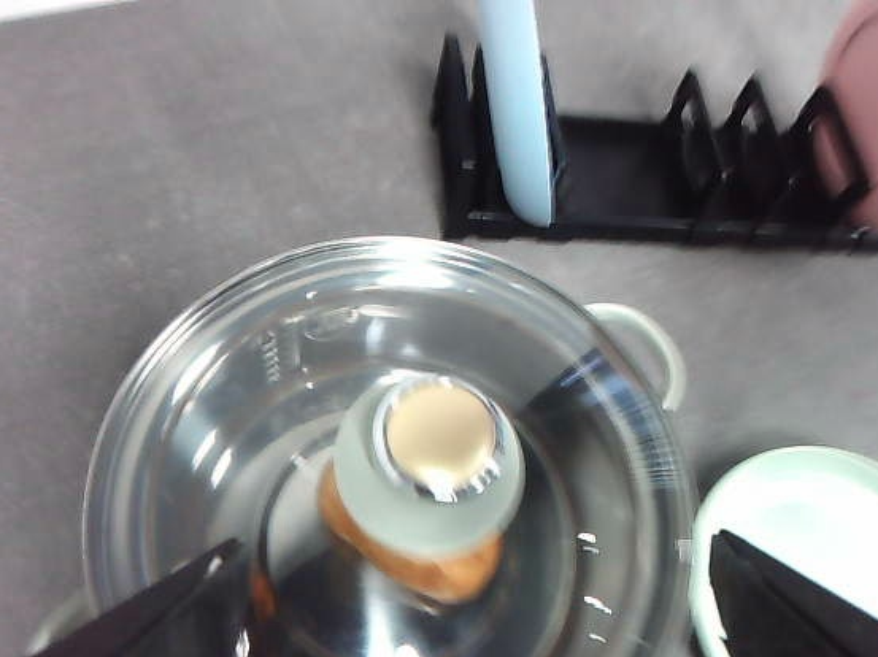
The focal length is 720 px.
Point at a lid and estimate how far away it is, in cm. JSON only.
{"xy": [354, 635], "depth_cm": 37.1}
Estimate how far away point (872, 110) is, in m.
0.533
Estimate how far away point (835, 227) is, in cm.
59.0
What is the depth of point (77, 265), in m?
0.459
